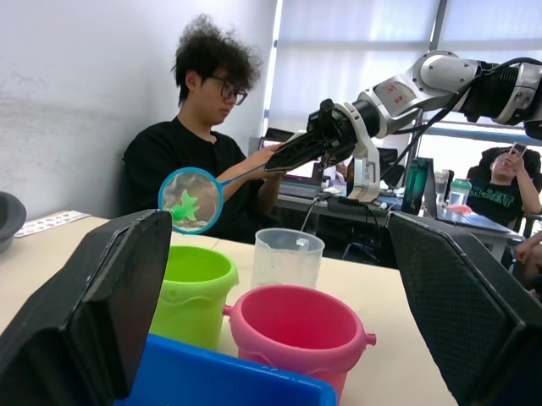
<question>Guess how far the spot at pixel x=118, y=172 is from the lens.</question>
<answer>1009 mm</answer>
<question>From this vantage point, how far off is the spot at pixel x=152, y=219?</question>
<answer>84 mm</answer>
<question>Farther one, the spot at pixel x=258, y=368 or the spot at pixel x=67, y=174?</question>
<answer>the spot at pixel x=67, y=174</answer>
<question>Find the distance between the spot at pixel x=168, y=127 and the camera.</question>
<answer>963 mm</answer>
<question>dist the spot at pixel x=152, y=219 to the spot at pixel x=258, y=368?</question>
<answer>176 mm</answer>
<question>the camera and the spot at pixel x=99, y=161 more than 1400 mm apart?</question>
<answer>no</answer>
